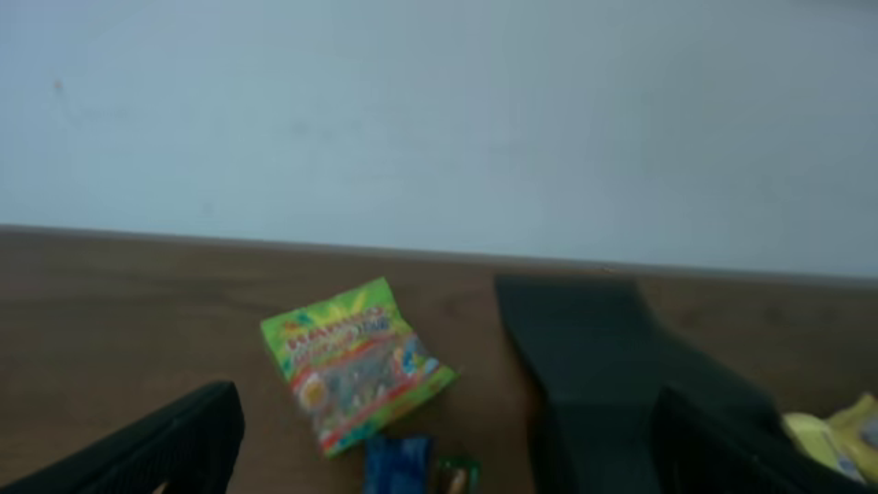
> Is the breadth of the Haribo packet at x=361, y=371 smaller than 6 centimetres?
No
